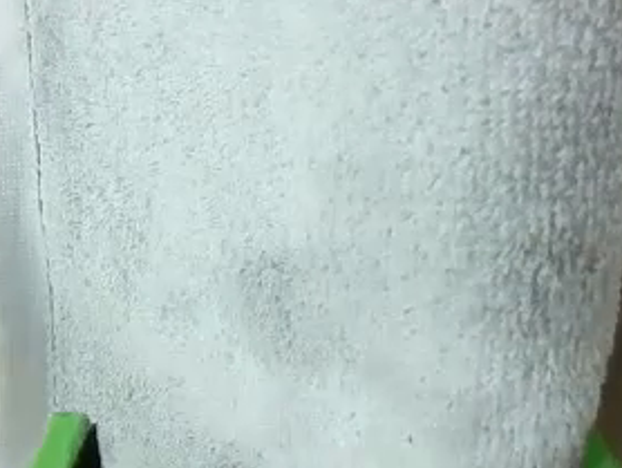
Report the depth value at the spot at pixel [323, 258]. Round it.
6 in
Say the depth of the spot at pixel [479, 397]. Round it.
5 in
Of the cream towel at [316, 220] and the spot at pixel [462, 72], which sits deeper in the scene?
The cream towel at [316, 220]
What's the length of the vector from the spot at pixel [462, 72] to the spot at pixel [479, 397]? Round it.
2 in
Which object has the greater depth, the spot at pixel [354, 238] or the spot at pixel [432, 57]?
The spot at pixel [354, 238]
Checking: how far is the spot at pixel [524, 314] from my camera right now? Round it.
5 in
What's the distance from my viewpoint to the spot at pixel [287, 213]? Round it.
6 in
